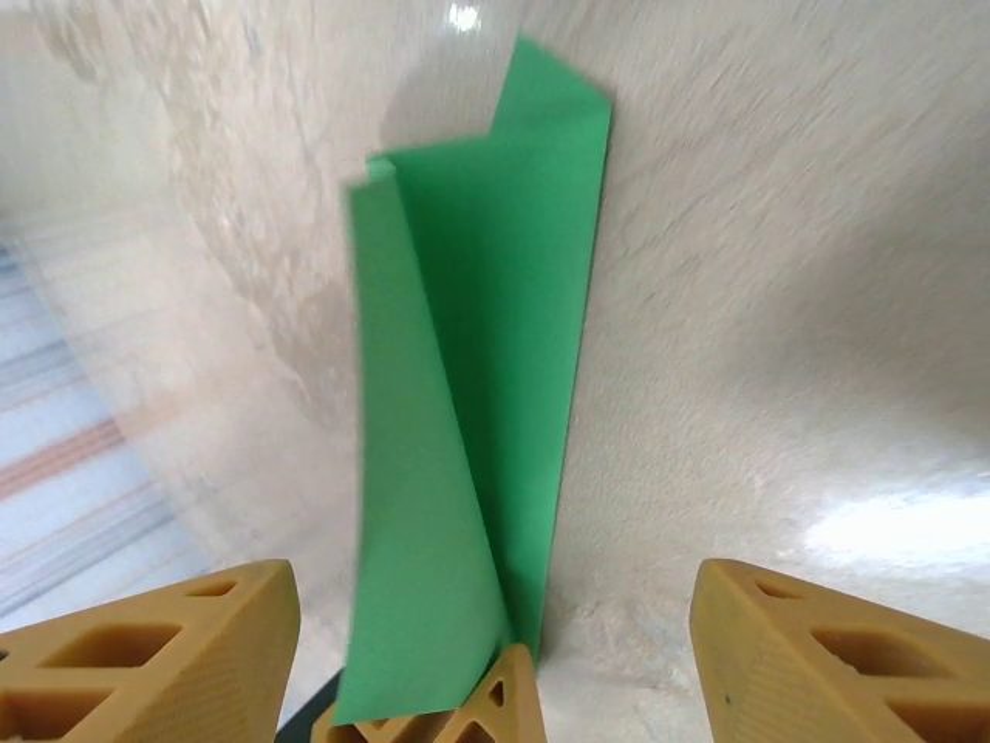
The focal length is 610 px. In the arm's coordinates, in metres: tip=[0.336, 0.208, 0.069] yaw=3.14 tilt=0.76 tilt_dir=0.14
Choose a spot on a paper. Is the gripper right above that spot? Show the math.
Paper: at (472, 231)
Spot straight below the gripper: (681, 422)
Error right in the picture: about -0.053 m
Error up in the picture: about 0.031 m
Picture right, in the arm's axes = (cos(yaw), sin(yaw)) = (cos(3.14), sin(3.14)) = (-1.000, 0.002)
Picture up, in the arm's axes = (-sin(yaw), cos(yaw)) = (-0.002, -1.000)
Move = error right * picture right + error up * picture up = -0.053 * (-1.000, 0.002) + 0.031 * (-0.002, -1.000) = (0.053, -0.031) m
Target = tip + move = (0.336, 0.208) + (0.053, -0.031) = (0.389, 0.177) m
Distance to move = sqrt(0.053^2 + (-0.031)^2) = 0.061 m
Lined up (within 0.02 m)? 0.061 >= 0.02, so no
